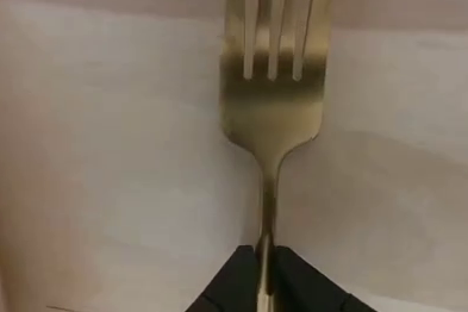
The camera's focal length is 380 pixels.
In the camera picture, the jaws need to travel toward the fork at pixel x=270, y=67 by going up.
